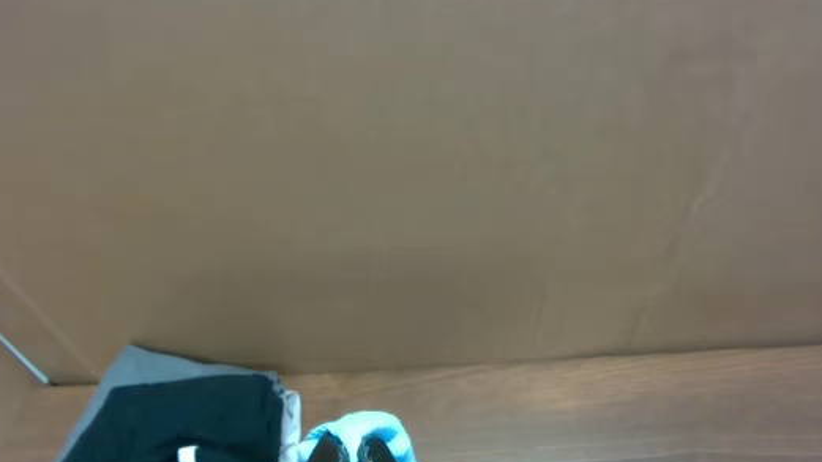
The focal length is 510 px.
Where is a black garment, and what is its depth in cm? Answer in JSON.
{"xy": [215, 412], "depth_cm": 62.3}
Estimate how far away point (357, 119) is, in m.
0.470
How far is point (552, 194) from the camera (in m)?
0.540
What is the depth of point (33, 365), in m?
0.783
